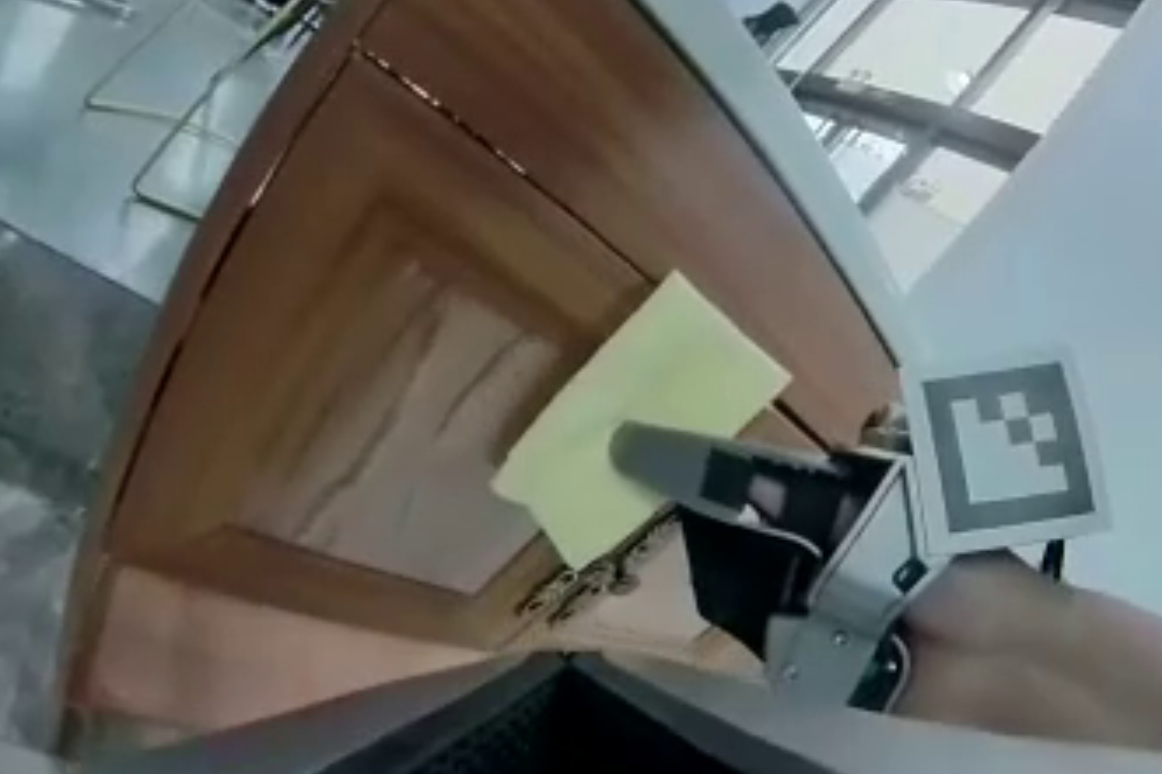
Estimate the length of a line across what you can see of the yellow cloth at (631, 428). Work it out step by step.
True span ≈ 13.3 cm
Edge pixels: (539, 521), (734, 325)
Span in the image = √((734 - 539)² + (521 - 325)²) = 276 px
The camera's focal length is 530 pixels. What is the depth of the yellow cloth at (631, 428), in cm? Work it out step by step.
Distance = focal length · true span / span in the image = 530 · 13.3 / 276 = 25.5 cm
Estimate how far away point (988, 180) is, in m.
2.70
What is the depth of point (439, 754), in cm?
6.9
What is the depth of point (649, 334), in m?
0.24
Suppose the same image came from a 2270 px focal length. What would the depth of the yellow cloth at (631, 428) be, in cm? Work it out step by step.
Distance = focal length · true span / span in the image = 2270 · 13.3 / 276 = 109.4 cm
